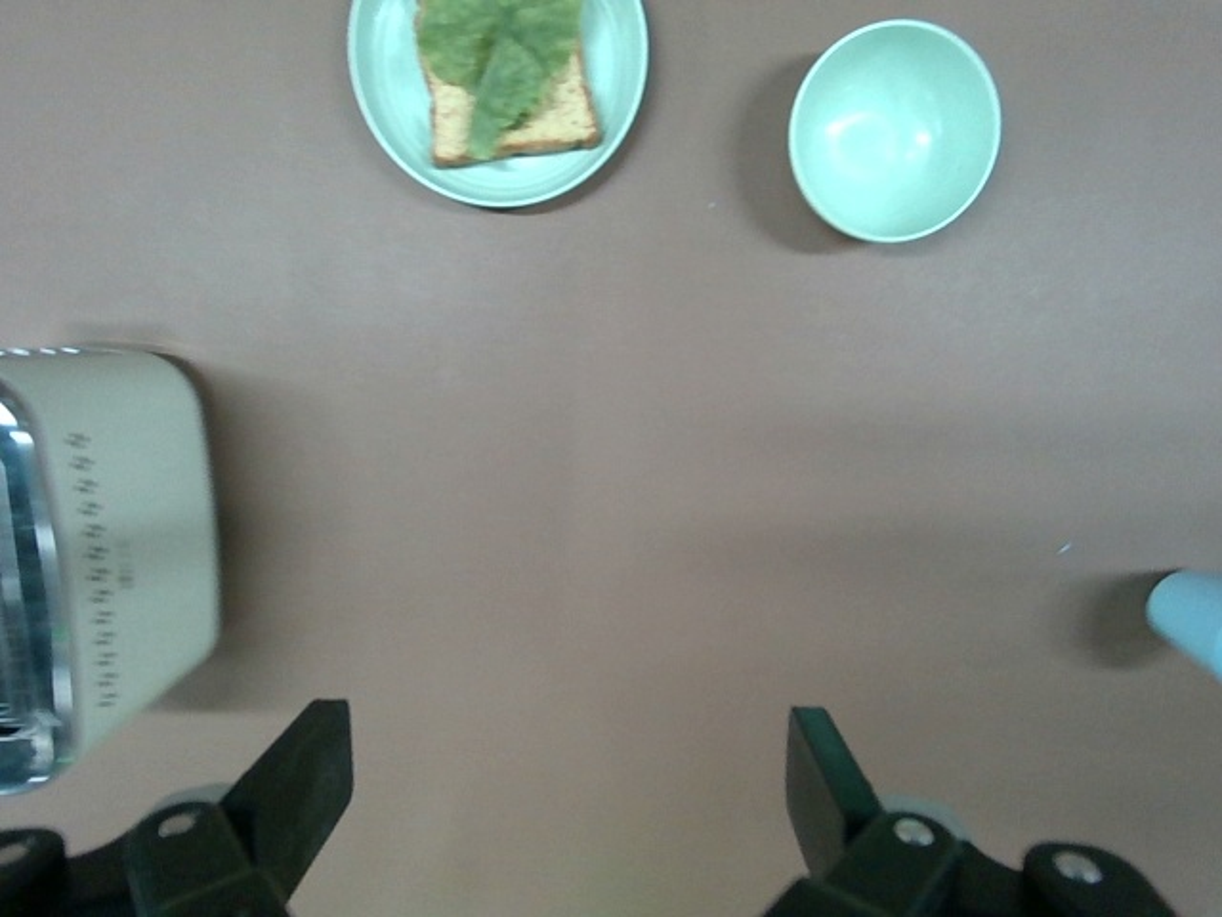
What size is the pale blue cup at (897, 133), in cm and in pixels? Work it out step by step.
Physical span ≈ 13.6 cm
Opposite edges: (821, 57), (969, 205)
Span in pixels = sqrt((969 - 821)^2 + (205 - 57)^2) = 209 px
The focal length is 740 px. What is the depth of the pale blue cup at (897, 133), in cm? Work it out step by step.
Distance = focal length * physical span / span in pixels = 740 * 13.6 / 209 = 48.2 cm
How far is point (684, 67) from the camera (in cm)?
51.4
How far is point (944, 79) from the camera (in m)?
0.484
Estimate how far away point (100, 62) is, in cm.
51.3
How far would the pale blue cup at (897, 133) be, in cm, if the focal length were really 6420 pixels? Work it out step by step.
Distance = focal length * physical span / span in pixels = 6420 * 13.6 / 209 = 417.8 cm
